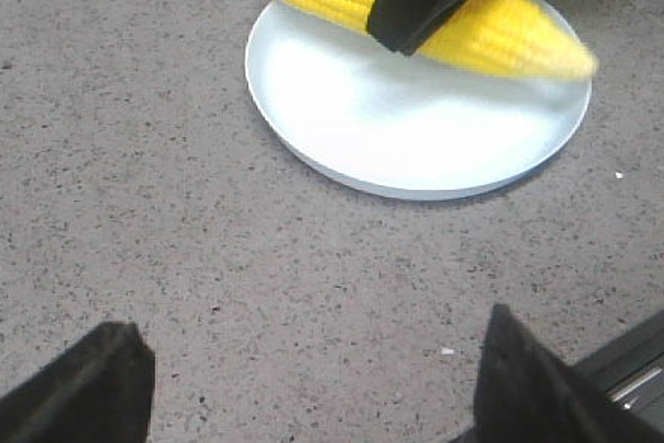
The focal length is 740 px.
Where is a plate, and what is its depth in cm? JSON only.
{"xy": [396, 127], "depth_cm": 38.1}
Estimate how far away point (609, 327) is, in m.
0.314
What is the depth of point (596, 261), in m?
0.333
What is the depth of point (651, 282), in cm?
32.7
